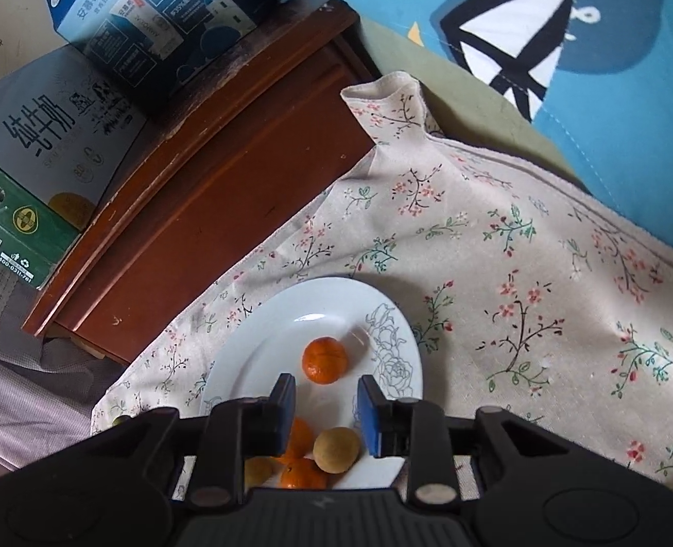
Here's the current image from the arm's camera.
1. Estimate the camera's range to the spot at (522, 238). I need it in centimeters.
Close to 24.0 centimeters.
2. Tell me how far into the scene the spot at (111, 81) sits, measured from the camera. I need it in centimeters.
Its depth is about 45.8 centimeters.
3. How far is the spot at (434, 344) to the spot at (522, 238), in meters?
0.095 meters or so.
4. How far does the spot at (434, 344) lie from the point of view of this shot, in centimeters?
24.0 centimeters.
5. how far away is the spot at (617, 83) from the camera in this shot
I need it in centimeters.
It's roughly 8.0 centimeters from the lens.
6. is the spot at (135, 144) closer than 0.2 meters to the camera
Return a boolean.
False
